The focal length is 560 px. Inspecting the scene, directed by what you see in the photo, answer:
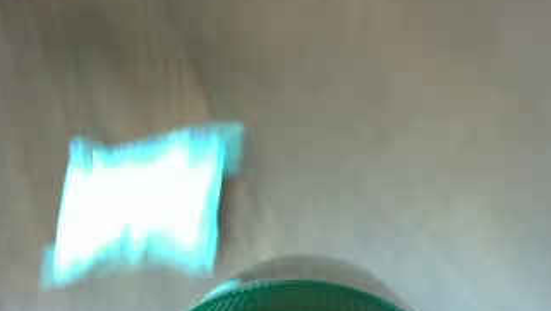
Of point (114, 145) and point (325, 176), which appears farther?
point (114, 145)

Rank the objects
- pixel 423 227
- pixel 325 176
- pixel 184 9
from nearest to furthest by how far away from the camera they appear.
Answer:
pixel 423 227 → pixel 325 176 → pixel 184 9

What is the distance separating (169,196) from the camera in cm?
35.3

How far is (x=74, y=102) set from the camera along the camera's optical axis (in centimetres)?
42.8

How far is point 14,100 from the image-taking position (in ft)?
1.434

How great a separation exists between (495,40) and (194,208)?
242 millimetres

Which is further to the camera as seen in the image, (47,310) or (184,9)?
(184,9)

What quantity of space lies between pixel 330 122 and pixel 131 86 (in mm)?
153

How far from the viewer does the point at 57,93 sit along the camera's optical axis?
43.3 centimetres

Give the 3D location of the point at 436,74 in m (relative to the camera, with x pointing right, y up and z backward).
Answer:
(0.114, 0.057, -0.390)

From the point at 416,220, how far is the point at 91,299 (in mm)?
216

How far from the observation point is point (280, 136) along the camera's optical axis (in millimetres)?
390

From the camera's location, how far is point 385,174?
36.7 cm

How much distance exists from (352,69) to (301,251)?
13.7 cm

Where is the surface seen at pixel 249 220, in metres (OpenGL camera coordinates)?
(-0.016, -0.043, -0.370)

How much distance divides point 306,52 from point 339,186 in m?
0.108

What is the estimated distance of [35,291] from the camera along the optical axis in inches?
14.77

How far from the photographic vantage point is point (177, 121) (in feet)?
1.333

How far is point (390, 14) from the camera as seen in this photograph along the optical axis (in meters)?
0.415

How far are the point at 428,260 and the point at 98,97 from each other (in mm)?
266

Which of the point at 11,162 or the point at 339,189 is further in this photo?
the point at 11,162

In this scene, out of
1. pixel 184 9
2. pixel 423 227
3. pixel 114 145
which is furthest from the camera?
pixel 184 9

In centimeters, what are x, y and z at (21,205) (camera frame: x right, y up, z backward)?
(-17.8, -3.5, -40.1)
